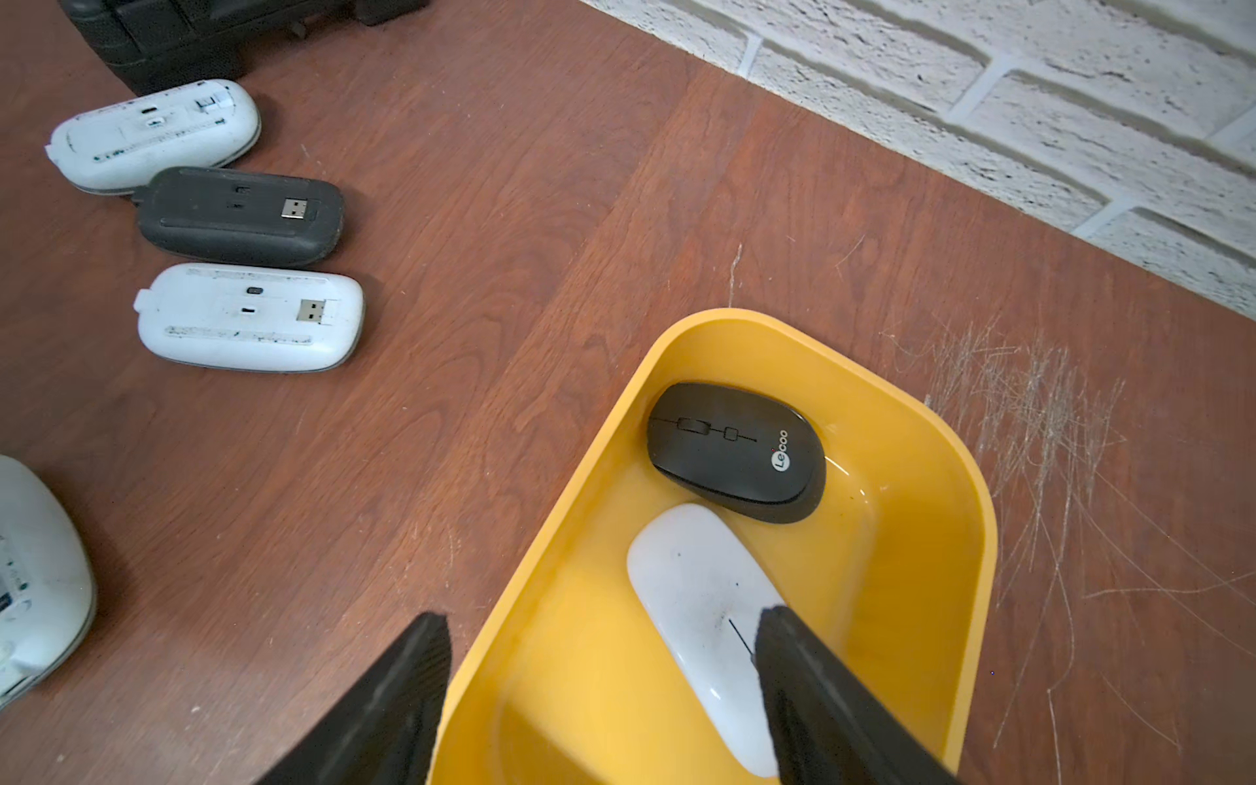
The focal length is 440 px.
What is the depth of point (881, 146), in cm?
37.0
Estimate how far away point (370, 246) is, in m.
0.283
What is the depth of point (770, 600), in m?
0.204
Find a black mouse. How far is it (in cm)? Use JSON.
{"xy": [730, 443], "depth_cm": 22.5}
